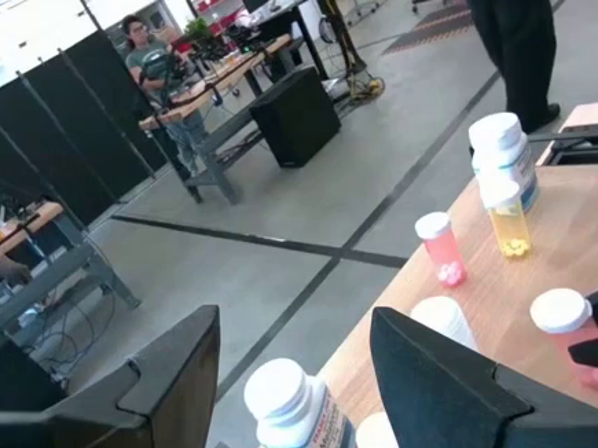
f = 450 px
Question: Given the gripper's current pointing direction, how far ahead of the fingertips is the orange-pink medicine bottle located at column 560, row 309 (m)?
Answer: 0.122 m.

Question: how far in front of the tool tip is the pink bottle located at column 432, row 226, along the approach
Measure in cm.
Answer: 24.4 cm.

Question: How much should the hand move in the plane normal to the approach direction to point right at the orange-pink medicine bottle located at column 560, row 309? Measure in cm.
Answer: Right 15.4 cm, down 5.8 cm.

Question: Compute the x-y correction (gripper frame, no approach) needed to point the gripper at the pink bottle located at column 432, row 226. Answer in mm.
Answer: Right 124 mm, down 47 mm.

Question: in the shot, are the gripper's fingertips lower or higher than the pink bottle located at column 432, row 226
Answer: Lower.

